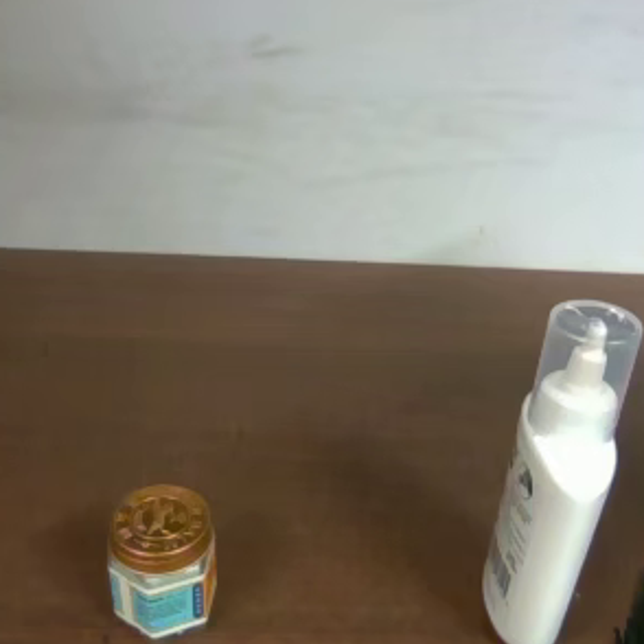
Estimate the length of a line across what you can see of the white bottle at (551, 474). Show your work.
Actual span ≈ 3.3 cm
Edges: (511, 465), (607, 487)
Span in pixels = sqrt((607 - 511)^2 + (487 - 465)^2) = 98 px
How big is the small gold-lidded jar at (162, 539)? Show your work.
Actual span ≈ 6.0 cm
Edges: (162, 485), (162, 636)
Span in pixels = 636 - 485 = 151 px
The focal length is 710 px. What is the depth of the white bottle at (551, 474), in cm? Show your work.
Distance from the camera = focal length * actual span / span in pixels = 710 * 3.3 / 98 = 23.9 cm
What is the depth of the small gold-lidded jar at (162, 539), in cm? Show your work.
Distance from the camera = focal length * actual span / span in pixels = 710 * 6.0 / 151 = 28.2 cm
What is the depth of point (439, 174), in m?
0.597
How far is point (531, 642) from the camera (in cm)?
28.2
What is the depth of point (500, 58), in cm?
54.7
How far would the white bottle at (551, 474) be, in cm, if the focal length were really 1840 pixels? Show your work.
Distance from the camera = focal length * actual span / span in pixels = 1840 * 3.3 / 98 = 62.0 cm
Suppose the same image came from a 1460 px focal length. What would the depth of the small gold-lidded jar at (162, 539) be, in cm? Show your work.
Distance from the camera = focal length * actual span / span in pixels = 1460 * 6.0 / 151 = 58.0 cm
